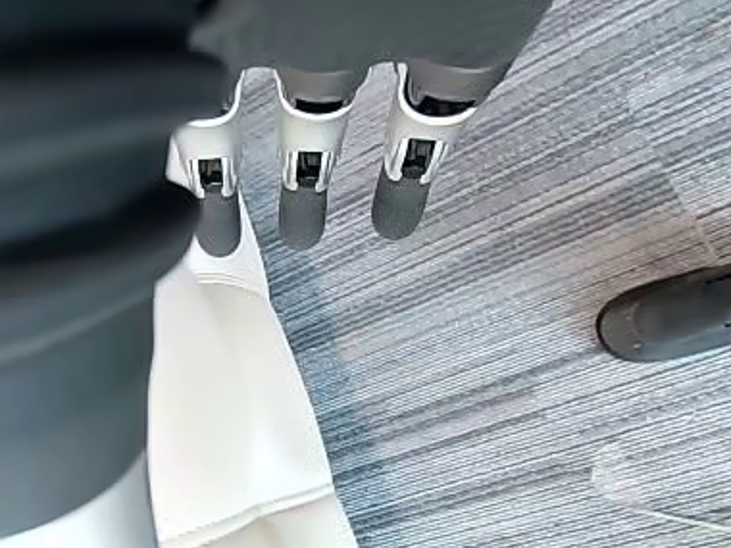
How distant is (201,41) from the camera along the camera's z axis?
62mm

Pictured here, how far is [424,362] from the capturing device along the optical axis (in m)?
0.611

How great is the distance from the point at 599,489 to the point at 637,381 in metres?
0.106

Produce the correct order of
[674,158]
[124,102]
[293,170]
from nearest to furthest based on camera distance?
1. [124,102]
2. [293,170]
3. [674,158]

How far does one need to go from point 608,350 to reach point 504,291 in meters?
0.103

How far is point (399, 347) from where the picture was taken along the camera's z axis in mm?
617

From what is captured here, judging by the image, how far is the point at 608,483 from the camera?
57.5 centimetres

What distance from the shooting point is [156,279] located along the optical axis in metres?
0.060

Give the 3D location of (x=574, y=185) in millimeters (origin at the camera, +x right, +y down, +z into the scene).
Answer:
(188, -81, 579)

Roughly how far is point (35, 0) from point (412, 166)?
0.124 meters

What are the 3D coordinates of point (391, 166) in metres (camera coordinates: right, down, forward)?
(0.006, -0.028, 0.157)

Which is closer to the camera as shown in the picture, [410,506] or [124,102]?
[124,102]

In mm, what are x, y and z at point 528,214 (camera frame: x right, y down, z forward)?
(151, -56, 590)

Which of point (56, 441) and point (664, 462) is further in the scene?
point (664, 462)

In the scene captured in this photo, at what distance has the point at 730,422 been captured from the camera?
1.823 ft

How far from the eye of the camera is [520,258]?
1.942 ft

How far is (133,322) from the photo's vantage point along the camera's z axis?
6.1 cm

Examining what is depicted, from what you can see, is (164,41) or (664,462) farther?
(664,462)

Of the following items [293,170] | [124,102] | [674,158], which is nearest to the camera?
[124,102]

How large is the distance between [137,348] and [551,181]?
564 millimetres

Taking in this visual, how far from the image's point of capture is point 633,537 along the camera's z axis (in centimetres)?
56.8

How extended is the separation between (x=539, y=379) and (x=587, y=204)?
0.169 m

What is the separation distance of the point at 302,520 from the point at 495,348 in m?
0.252
